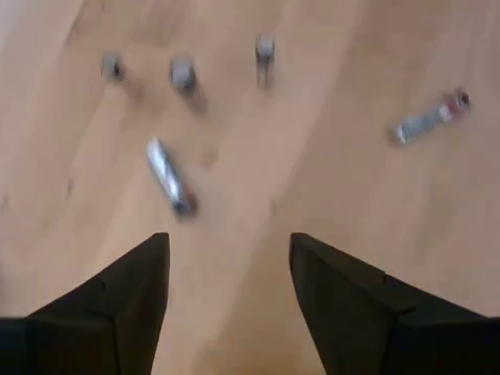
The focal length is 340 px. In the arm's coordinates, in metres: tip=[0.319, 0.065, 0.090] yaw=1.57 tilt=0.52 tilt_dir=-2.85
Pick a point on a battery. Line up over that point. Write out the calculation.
Battery: at (179, 194)
Going straight down, the gripper lands at: (249, 246)
Offset right in the image ≈ -0.044 m
Offset up in the image ≈ 0.033 m
Image right, in the arm's axes = (cos(yaw), sin(yaw)) = (cos(1.57), sin(1.57)) = (0.001, 1.000)
Image up, in the arm's axes = (-sin(yaw), cos(yaw)) = (-1.000, 0.001)
Move = offset right * image right + offset up * image up = -0.044 * (0.001, 1.000) + 0.033 * (-1.000, 0.001) = (-0.033, -0.044) m
Goal = tip + move = (0.319, 0.065) + (-0.033, -0.044) = (0.286, 0.021) m
Distance to move = sqrt((-0.033)^2 + (-0.044)^2) = 0.055 m
Lined up before moving (within 0.02 m)? 0.055 >= 0.02, so no
